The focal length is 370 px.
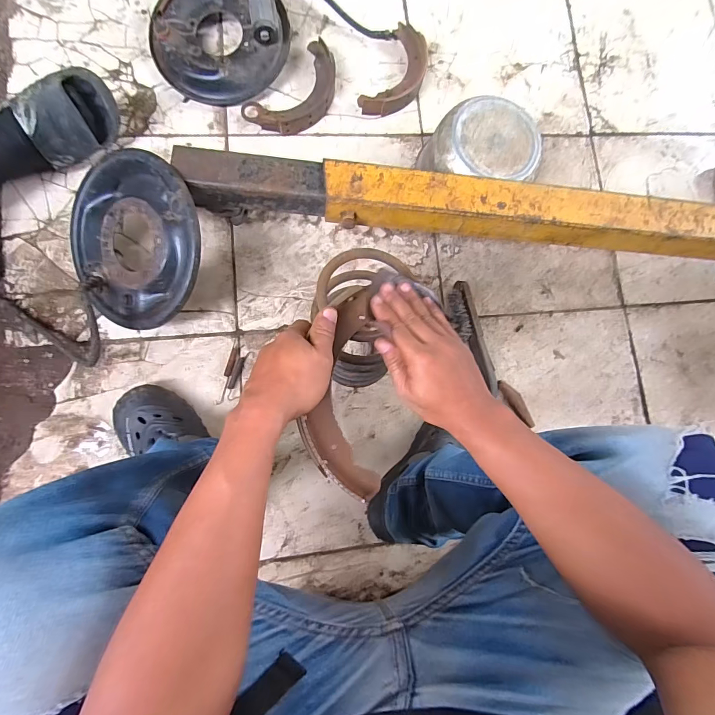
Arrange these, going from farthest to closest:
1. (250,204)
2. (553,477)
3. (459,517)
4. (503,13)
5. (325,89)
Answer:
(503,13) > (325,89) > (250,204) > (459,517) > (553,477)

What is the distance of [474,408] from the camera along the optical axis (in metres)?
0.34

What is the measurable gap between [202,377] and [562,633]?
62.0 centimetres

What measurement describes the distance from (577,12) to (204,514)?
1261 millimetres

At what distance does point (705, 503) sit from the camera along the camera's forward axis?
29.6cm

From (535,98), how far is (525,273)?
40.4 cm

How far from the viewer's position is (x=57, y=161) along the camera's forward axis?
0.65 m

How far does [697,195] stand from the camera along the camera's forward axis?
86.0cm

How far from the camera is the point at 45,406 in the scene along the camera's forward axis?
0.65 meters

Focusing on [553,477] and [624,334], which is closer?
[553,477]

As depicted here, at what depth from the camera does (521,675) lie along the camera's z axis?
1.009 feet

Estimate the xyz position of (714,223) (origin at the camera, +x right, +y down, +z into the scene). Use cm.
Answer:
(62.6, -23.5, 65.5)

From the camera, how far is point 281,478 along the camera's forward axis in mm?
668

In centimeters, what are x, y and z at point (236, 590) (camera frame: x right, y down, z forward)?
(-7.9, 15.3, 24.5)

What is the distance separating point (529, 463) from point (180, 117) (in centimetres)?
85.8

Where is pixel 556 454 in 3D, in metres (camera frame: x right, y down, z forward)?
(0.169, 0.083, 0.317)

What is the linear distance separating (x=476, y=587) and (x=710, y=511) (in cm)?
19.6

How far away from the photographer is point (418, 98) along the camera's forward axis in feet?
2.62

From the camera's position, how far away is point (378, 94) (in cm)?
76.3

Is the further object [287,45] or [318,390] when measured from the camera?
[287,45]

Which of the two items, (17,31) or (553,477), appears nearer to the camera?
(553,477)

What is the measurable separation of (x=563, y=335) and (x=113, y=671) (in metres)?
0.83

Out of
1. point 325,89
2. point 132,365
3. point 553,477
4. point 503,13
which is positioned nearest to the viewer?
point 553,477
